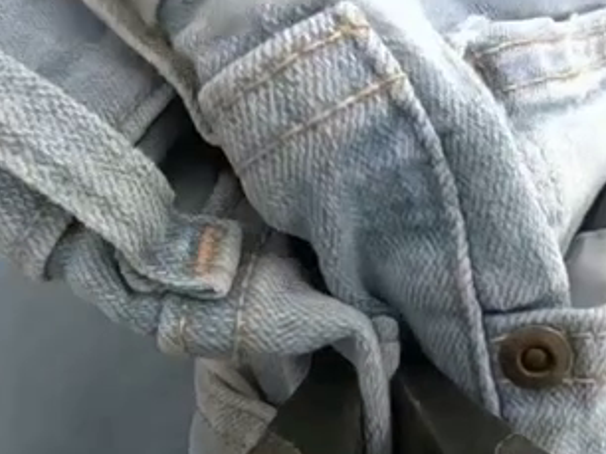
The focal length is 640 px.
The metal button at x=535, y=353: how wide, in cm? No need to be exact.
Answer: Best guess: 1 cm.
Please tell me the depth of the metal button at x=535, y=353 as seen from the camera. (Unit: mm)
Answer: It's roughly 97 mm from the lens.
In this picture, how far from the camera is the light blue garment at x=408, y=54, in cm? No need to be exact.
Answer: It's 9 cm away.
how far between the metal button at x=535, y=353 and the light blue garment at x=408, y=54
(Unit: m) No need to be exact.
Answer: Just about 0.05 m.
